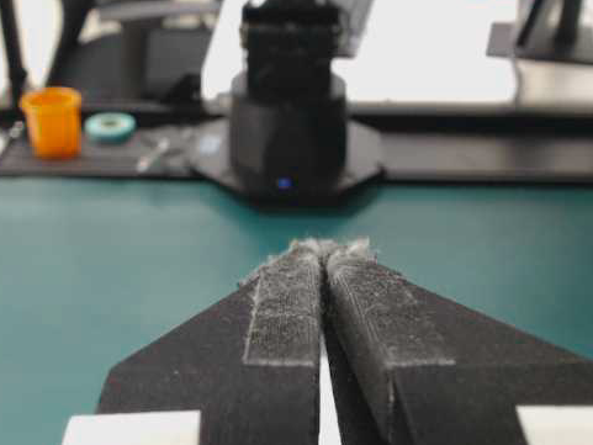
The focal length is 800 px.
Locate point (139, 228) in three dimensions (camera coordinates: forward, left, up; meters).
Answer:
(0.749, 0.147, -0.006)

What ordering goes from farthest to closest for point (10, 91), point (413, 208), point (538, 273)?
point (10, 91)
point (413, 208)
point (538, 273)

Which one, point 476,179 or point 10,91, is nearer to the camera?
point 476,179

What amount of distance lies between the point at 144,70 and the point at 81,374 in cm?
82.2

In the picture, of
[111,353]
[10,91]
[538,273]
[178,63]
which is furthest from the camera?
[178,63]

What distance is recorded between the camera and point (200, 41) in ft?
4.992

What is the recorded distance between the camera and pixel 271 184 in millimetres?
795

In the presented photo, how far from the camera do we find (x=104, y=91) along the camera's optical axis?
4.292 ft

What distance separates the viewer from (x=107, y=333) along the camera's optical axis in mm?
608

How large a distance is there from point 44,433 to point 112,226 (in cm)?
27.3

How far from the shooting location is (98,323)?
618 mm

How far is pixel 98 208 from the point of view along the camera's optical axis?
2.554 feet

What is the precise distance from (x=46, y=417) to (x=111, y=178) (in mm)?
359

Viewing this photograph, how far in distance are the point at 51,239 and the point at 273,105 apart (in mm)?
242

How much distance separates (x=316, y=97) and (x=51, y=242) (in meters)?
0.282

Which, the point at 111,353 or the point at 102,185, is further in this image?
the point at 102,185

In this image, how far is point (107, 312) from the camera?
632 millimetres

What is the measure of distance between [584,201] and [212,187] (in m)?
0.387

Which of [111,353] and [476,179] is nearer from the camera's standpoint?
[111,353]

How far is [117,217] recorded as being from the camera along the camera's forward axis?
0.766m

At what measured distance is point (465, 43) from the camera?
1.251 meters

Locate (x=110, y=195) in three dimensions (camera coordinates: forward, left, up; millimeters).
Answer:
(803, 188, 27)

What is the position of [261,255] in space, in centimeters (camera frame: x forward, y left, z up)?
(71.9, 3.1, -3.0)
